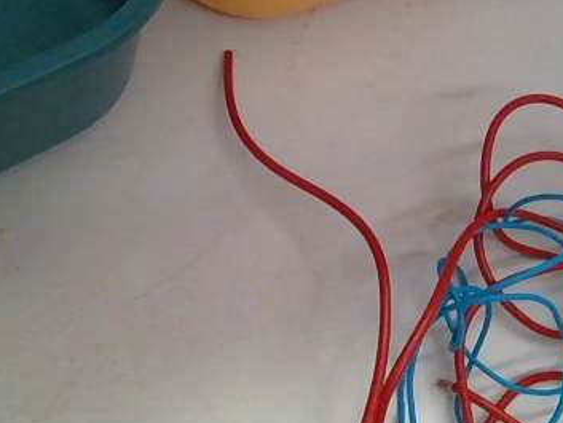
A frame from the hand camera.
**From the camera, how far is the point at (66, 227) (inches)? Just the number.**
7.7

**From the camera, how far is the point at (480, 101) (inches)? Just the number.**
10.1

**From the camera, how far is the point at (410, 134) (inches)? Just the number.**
9.5

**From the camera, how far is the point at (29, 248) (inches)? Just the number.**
7.5

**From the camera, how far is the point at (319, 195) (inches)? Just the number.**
8.5

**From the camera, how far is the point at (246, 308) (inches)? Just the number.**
7.9

